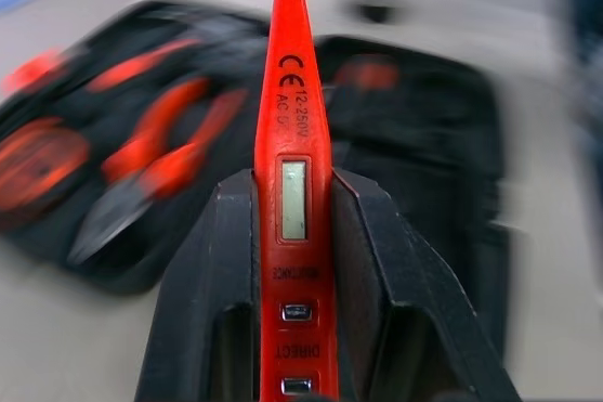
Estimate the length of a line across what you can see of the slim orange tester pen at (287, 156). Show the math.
True size ~ 1.6 cm
Edges: (255, 157), (330, 155)
Size in the image = sqrt((330 - 255)**2 + (157 - 155)**2) = 75 px
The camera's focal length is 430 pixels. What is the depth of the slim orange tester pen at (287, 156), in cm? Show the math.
Depth = focal length * true size / size in the image = 430 * 1.6 / 75 = 9.2 cm
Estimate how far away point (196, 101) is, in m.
0.273
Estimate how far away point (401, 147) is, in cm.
25.3
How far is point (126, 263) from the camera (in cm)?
19.7
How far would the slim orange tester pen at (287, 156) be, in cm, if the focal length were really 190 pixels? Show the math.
Depth = focal length * true size / size in the image = 190 * 1.6 / 75 = 4.1 cm
